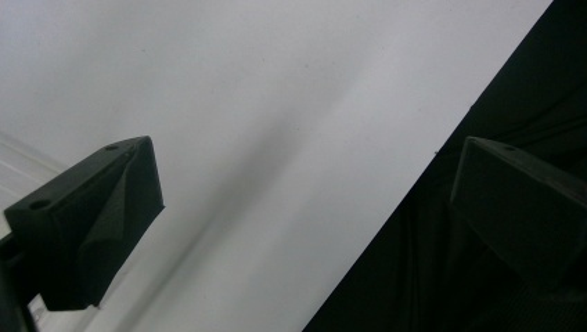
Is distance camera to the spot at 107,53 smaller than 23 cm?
yes
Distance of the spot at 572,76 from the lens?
about 26.4 cm
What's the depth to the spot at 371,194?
about 18.5 cm
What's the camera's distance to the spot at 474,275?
about 26.7 cm
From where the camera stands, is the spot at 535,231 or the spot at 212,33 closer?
the spot at 535,231
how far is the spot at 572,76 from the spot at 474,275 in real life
about 19.8 cm
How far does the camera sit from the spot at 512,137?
about 27.4 cm
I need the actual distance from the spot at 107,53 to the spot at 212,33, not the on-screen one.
about 5.0 cm
